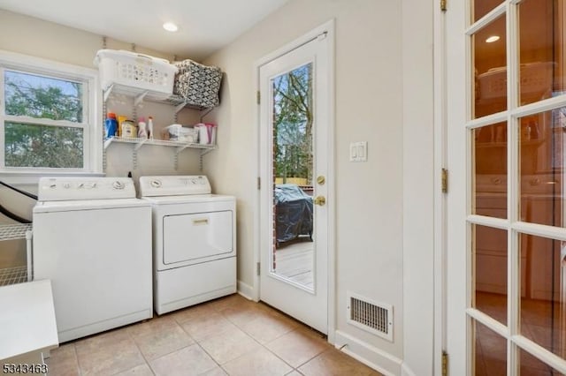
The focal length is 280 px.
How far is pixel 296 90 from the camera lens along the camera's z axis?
2.17 m

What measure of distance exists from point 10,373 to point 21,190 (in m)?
1.90

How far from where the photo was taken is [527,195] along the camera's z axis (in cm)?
90

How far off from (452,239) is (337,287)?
34.3 inches

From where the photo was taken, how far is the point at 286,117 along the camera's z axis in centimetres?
227

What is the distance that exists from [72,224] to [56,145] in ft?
3.71

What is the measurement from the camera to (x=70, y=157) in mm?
2625

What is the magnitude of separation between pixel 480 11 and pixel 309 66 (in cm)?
114

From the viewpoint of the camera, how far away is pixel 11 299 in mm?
1506

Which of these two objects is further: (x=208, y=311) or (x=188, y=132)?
(x=188, y=132)

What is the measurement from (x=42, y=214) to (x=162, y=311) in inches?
43.3

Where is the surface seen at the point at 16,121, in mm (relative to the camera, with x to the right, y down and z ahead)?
(-2254, -565, 2383)

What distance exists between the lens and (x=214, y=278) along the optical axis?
8.29 feet

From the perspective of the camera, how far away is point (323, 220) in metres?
1.95

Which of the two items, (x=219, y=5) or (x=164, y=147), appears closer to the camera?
(x=219, y=5)

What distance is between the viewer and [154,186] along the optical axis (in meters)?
2.67

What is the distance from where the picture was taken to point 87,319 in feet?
6.38

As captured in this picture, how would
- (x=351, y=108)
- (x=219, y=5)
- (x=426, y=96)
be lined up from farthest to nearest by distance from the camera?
(x=219, y=5) → (x=351, y=108) → (x=426, y=96)

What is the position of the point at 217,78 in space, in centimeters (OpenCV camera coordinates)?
(-66, -111, 285)

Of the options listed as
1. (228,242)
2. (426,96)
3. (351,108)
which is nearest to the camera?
(426,96)

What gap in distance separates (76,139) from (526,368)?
3405mm

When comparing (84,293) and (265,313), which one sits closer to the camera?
(84,293)

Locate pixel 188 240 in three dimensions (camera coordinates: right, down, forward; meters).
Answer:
(-0.79, 0.44, 2.37)
